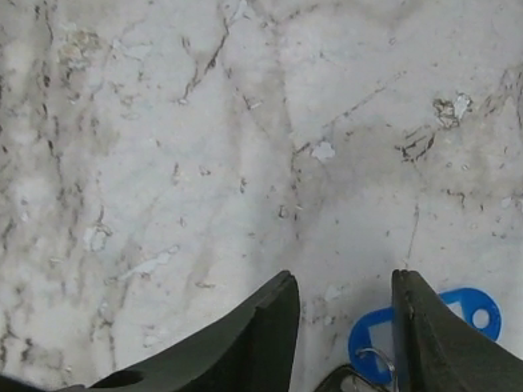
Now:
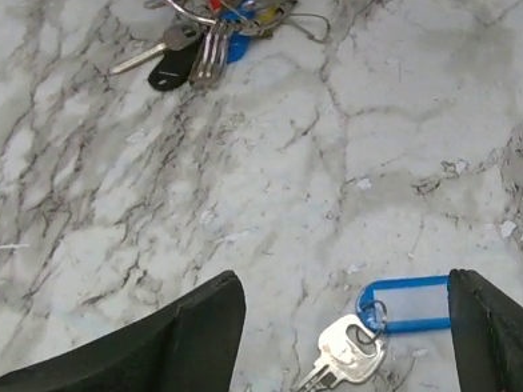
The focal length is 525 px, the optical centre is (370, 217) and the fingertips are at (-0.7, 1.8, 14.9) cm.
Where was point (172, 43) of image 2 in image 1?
out of view
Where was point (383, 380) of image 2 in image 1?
out of view
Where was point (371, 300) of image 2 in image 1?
[368, 347]
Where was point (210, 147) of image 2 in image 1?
[56, 106]
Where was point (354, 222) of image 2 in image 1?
[320, 218]
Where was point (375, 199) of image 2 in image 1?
[345, 176]
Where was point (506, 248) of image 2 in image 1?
out of view
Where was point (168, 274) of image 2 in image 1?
[66, 339]
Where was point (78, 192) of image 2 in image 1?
out of view
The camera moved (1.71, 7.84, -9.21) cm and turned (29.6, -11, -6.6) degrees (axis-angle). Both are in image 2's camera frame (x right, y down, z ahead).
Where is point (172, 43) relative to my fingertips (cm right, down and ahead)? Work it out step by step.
Match in image 1: out of view, so can't triangulate
Depth ≈ 29.6 cm
Right of the camera ≈ -11.3 cm
Down from the camera ≈ -9.9 cm
Offset = (right, down, depth) − fingertips = (-11.3, -9.9, 29.6) − (-0.7, 1.8, 14.9) = (-10.6, -11.7, 14.7) cm
If I closed now, would that point be between the fingertips? no
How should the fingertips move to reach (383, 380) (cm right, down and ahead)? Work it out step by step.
Match in image 1: out of view, so can't triangulate
Depth ≈ 19.6 cm
Right of the camera = (x − centre x) × depth / focal length = (383 − 370) × 19.6 / 525 = 0.5 cm
Down from the camera = (y − centre y) × depth / focal length = (380 − 217) × 19.6 / 525 = 6.1 cm
Offset = (right, down, depth) − fingertips = (0.5, 6.1, 19.6) − (-0.7, 1.8, 14.9) = (1.2, 4.3, 4.7) cm
If I closed now, would that point be between the fingertips? no
